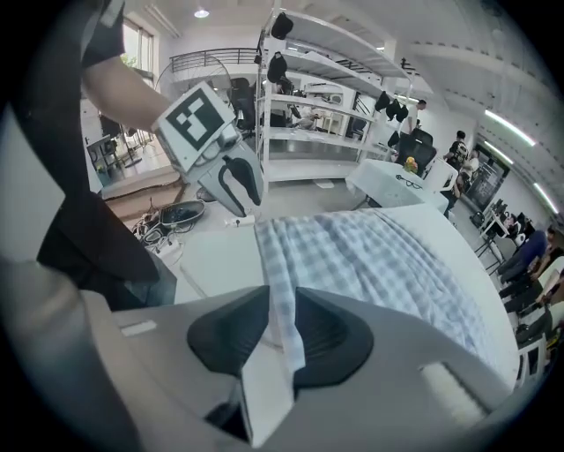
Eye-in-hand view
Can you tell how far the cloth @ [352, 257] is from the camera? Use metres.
0.160 m
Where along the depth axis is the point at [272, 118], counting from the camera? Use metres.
2.095 m
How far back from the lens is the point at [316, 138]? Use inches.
51.3 in
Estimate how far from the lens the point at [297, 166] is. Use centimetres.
184.2 cm
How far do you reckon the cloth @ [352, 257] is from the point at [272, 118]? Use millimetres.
2766 mm
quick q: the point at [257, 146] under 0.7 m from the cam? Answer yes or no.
no
